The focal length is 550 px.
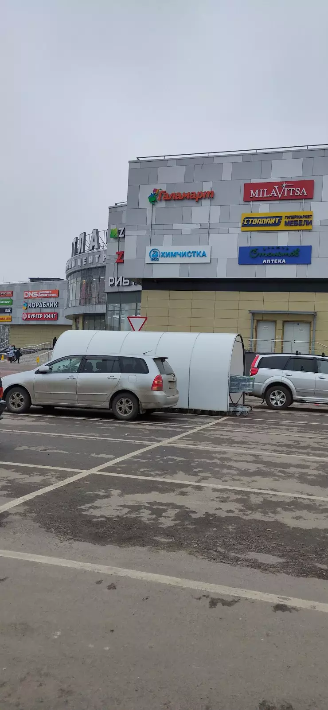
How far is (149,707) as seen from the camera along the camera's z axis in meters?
2.48

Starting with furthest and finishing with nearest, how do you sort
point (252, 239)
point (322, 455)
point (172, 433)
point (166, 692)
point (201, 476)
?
point (252, 239), point (172, 433), point (322, 455), point (201, 476), point (166, 692)

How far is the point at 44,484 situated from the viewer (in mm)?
6621

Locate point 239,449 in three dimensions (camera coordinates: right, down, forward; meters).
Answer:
(1.33, 1.67, 9.73)

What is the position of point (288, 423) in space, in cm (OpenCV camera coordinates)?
(320, 177, 1415)

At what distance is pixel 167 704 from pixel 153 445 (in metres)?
7.31

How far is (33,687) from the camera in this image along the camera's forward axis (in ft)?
8.57

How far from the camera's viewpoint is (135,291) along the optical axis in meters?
46.1

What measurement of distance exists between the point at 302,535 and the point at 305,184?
27049 millimetres

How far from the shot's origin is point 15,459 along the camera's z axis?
26.8 ft

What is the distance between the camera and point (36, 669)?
8.99ft

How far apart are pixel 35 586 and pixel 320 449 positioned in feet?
24.3

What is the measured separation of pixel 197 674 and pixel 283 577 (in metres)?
1.48

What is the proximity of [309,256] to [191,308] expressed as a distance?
726 centimetres

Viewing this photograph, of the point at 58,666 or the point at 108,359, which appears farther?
the point at 108,359

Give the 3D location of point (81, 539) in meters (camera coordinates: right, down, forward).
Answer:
(-0.71, 1.58, 4.70)

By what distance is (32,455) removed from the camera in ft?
27.7

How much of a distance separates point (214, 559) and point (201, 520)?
42.2 inches

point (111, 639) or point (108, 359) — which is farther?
point (108, 359)

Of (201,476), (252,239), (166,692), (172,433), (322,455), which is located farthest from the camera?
(252,239)

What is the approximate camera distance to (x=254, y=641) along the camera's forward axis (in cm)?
307

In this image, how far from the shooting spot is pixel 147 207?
105 ft
